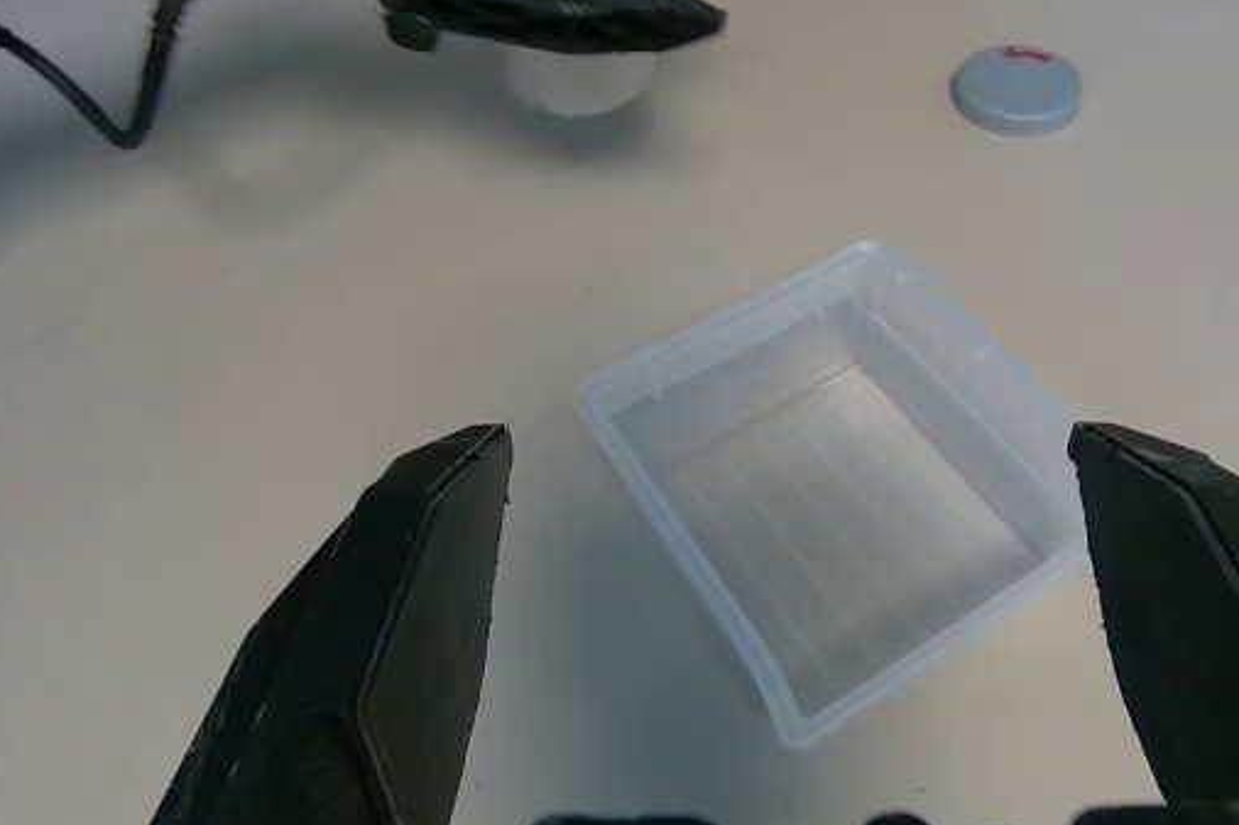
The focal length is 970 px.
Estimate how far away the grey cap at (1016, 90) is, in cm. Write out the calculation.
Physical span ≈ 5.1 cm
Edges: (951, 90), (1083, 90)
Span in pixels = 1083 - 951 = 132 px
Distance = focal length × physical span / span in pixels = 970 × 5.1 / 132 = 37.5 cm
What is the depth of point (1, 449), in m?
0.309
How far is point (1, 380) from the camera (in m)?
0.328
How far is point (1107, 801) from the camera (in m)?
0.226
